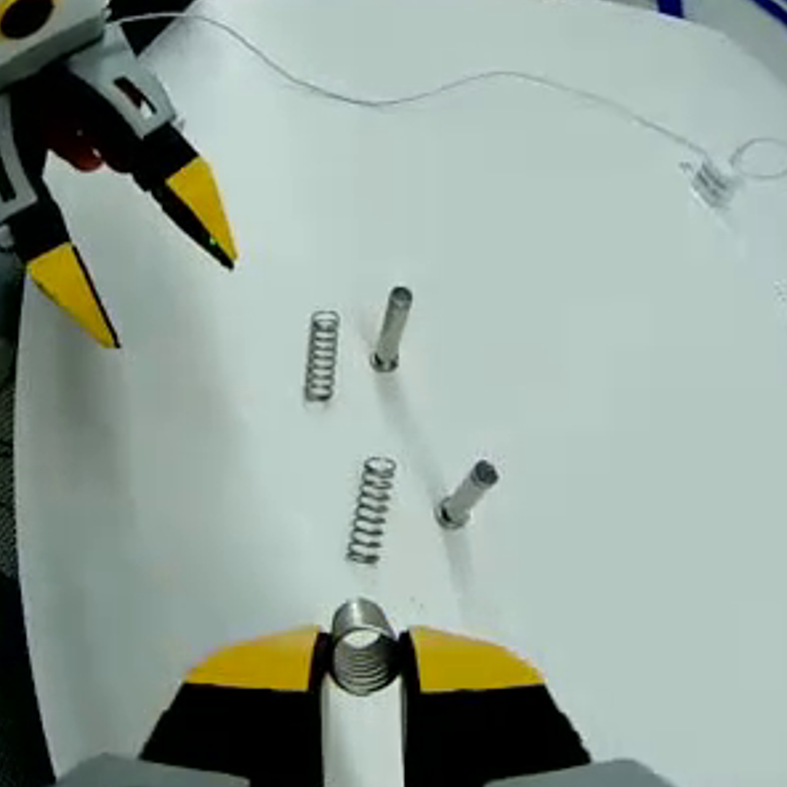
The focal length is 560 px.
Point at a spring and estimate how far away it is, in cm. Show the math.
Position in the image: (376, 469)
Endpoints: (361, 563), (382, 458)
Span in pixels = sqrt((382 - 361)^2 + (563 - 458)^2) = 107 px
Actual span ≈ 5.4 cm
Depth = focal length * actual span / span in pixels = 560 * 5.4 / 107 = 28.3 cm
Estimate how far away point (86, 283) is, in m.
0.199
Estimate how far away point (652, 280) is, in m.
0.384
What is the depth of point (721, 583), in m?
0.264
